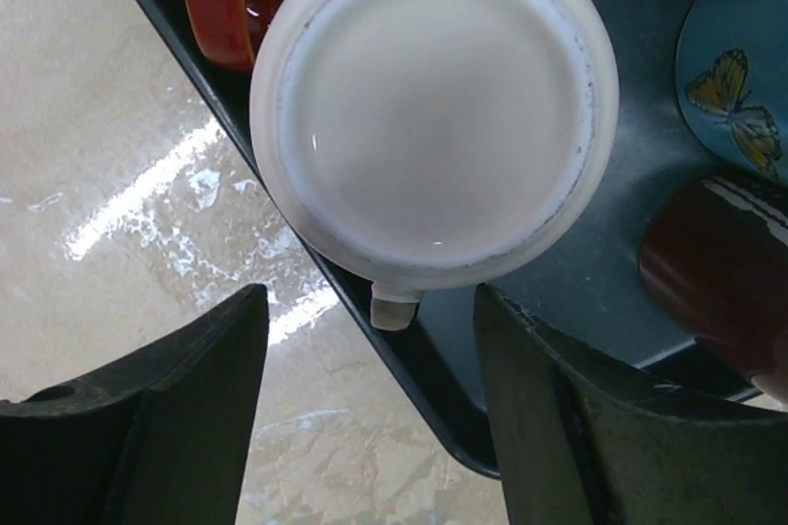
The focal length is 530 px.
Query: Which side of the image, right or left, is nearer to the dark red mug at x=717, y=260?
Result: right
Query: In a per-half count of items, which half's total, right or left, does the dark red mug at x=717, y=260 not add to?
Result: left
